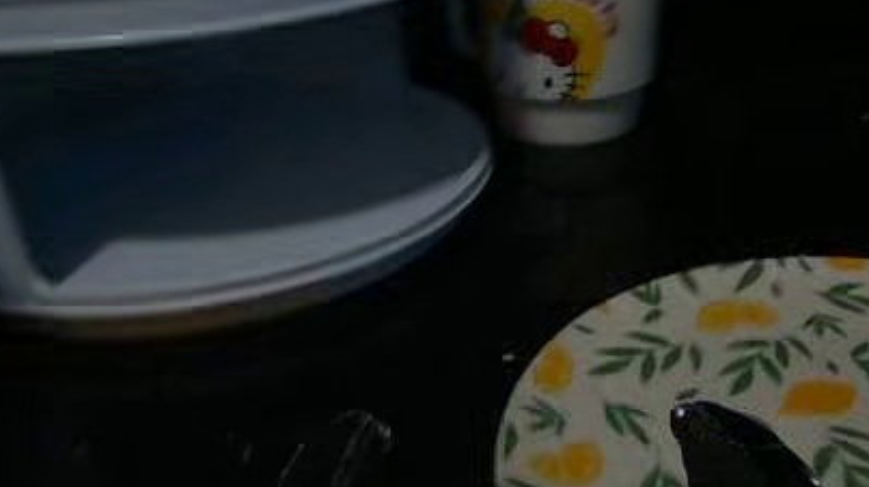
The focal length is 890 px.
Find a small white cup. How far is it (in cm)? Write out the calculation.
Pixel: (566, 7)
Edges: (481, 42), (654, 42)
Size in pixels = 654 - 481 = 173 px
Real size ~ 7.9 cm
Depth = focal length * real size / size in pixels = 890 * 7.9 / 173 = 40.6 cm
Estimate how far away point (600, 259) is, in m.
0.33
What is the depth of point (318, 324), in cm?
29.3
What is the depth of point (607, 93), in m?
0.40
